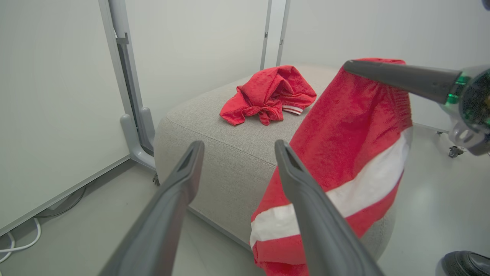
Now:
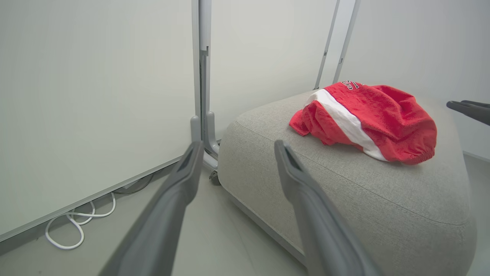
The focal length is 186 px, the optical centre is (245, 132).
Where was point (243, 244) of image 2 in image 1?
[194, 244]
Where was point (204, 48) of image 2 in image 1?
[122, 35]
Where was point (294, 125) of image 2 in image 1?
[225, 115]
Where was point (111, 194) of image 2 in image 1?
[34, 219]
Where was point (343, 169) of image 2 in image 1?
[272, 156]
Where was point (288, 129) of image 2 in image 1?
[220, 120]
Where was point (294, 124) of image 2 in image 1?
[224, 114]
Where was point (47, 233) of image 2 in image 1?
out of view
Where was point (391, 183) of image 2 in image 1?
hidden
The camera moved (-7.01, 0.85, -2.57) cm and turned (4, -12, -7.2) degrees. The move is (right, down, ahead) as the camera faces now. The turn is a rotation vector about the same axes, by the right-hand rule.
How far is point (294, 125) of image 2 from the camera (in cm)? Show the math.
In image 1: (225, 115)
Lens distortion: small
With the camera's turn undone = (225, 115) rotated by (-4, 12, 7.2) degrees = (265, 128)
Parallax in x = 265 - 294 = -29 px
Pixels from centre = 265 - 245 = 20 px
Depth = (focal length * move right - pixels from centre * move ahead) / parallax = (186 * (-7.01) - 20 * (-2.57)) / (-29) = (-1303.86 - (-51.4)) / (-29) = -1252.46 / (-29) = 43.2 cm
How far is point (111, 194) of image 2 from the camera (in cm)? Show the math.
In image 1: (34, 219)
Lens distortion: too large to triangulate
Depth: about 65.3 cm
